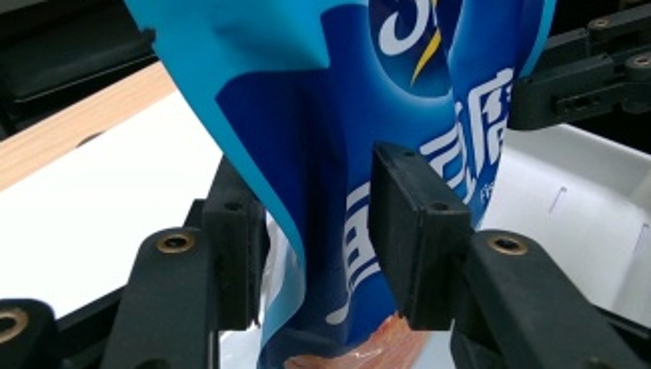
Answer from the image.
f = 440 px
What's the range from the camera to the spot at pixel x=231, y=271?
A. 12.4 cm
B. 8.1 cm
B. 8.1 cm
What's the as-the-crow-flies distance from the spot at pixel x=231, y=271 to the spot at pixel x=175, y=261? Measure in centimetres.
1.5 cm
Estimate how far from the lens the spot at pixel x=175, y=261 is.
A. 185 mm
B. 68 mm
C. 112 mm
B. 68 mm
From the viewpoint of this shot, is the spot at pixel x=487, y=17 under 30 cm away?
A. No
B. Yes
B. Yes
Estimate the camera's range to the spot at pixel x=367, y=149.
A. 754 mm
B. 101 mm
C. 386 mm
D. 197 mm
B. 101 mm
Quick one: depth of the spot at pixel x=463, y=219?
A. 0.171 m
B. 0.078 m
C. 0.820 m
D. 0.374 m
B. 0.078 m
